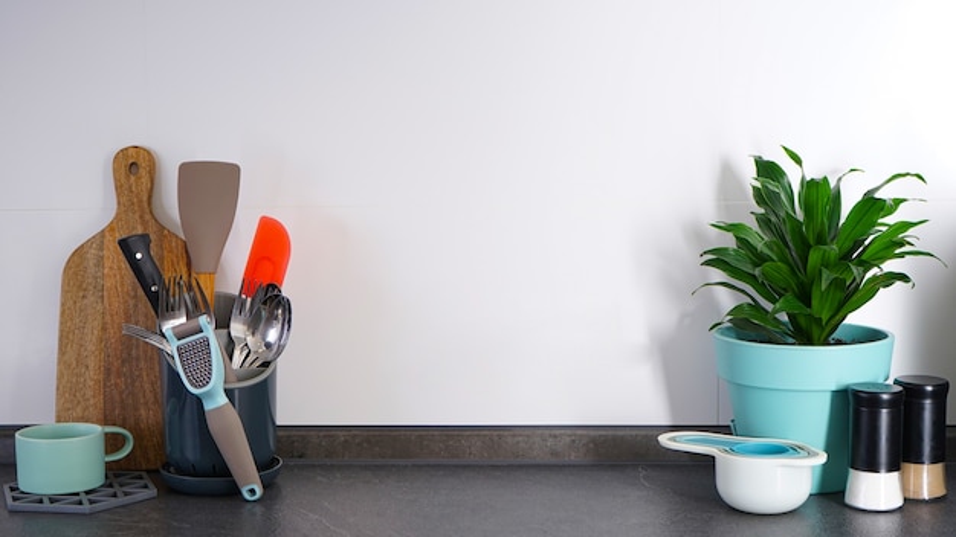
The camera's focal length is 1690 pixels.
For the dark gray utensil holder at (193, 415), the width is 0.12 meters.
The width across the teal plant pot at (802, 391) works out to 0.16 meters.
Lengthwise, the stainless steel utensil at (214, 397) comes in at around 0.18 meters.
Edge to edge, the gray spatula at (206, 214) spans 0.06 meters.
